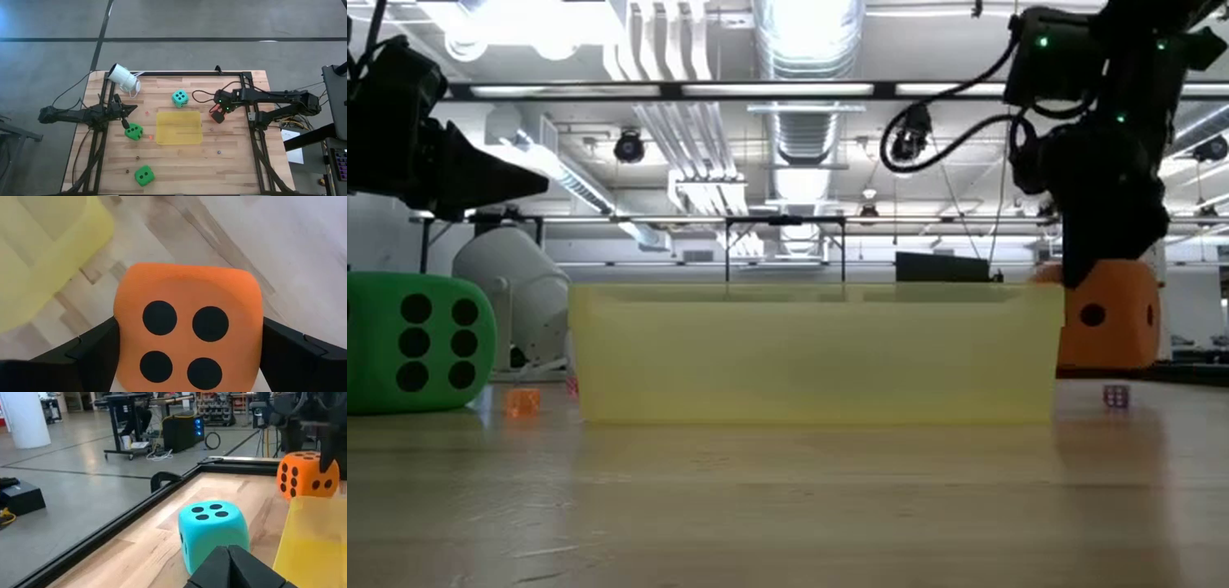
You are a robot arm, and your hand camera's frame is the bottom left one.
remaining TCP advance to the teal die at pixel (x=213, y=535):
21.7 centimeters.
